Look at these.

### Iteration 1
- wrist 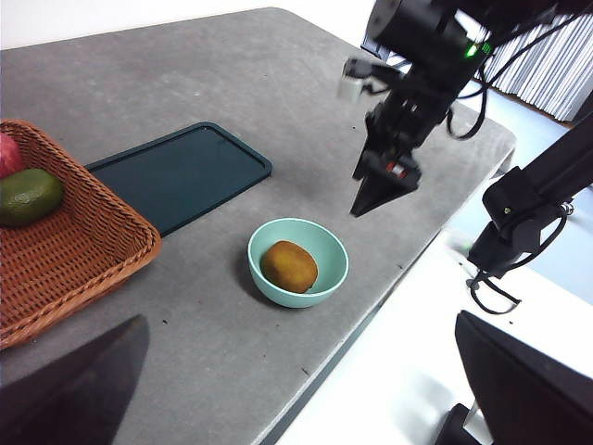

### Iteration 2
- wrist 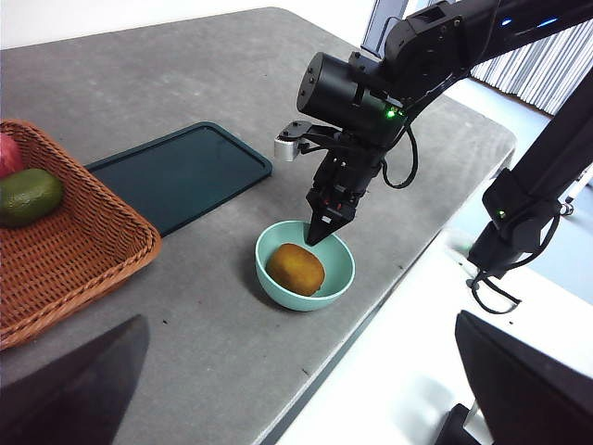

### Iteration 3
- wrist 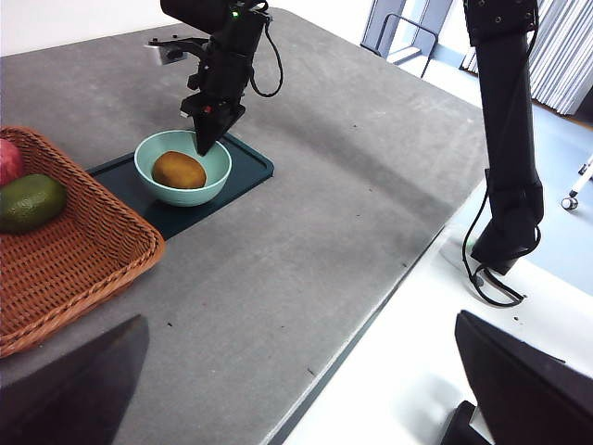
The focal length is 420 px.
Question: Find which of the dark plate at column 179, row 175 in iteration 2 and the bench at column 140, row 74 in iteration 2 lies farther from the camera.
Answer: bench

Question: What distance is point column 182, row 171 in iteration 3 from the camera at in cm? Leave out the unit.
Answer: 55.5

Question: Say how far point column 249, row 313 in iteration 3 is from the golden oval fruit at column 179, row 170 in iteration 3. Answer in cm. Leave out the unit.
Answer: 21.5

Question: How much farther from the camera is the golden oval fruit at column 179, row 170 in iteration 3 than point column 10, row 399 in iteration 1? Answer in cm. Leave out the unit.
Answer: 47.7

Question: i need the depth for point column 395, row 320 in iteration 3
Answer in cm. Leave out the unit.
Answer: 51.5

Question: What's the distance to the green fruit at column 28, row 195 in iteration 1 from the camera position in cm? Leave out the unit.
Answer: 45.9

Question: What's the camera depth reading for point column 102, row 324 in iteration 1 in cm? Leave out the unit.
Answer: 43.1

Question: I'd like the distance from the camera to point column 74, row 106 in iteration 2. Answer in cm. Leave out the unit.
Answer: 68.2

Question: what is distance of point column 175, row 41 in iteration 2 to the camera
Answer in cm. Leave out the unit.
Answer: 92.5

